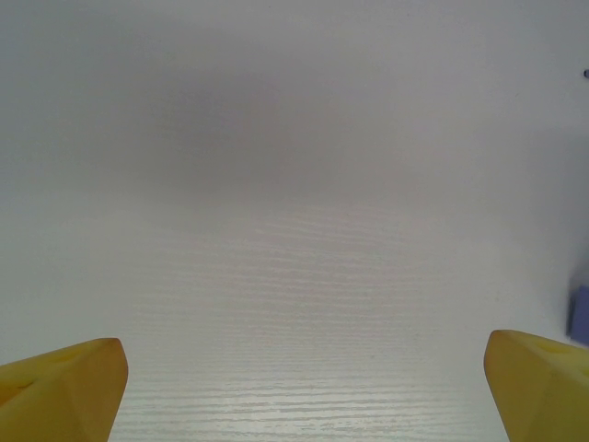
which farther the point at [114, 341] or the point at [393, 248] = point at [393, 248]
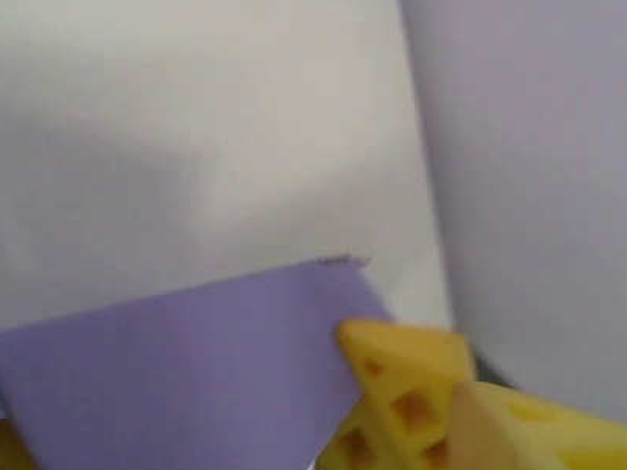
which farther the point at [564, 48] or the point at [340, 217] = point at [564, 48]
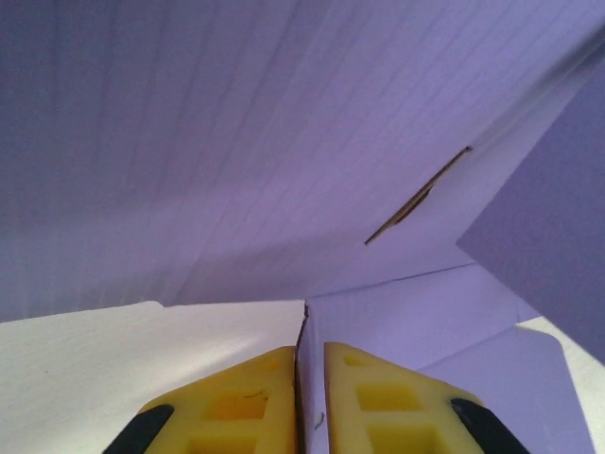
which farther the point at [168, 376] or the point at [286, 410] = point at [168, 376]
